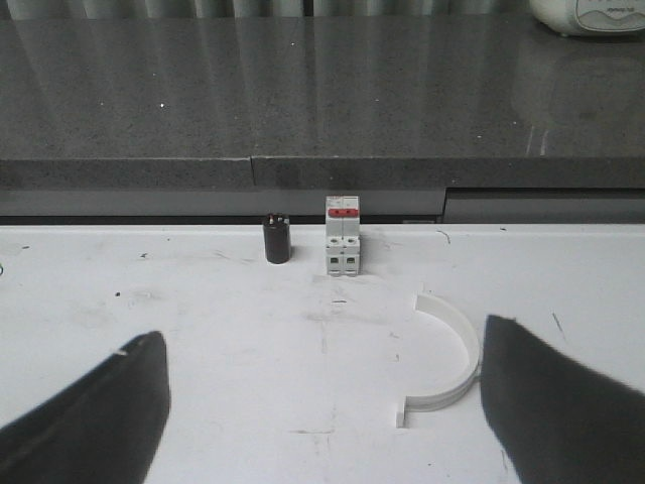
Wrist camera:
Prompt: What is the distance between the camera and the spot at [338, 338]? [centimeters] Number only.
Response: 47.0

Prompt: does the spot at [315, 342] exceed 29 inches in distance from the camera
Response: No.

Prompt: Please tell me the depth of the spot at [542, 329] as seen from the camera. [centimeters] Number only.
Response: 47.3

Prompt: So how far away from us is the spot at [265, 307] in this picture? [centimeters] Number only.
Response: 50.5

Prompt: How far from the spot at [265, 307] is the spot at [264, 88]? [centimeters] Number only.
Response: 36.4

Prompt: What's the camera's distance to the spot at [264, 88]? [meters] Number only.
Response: 0.729

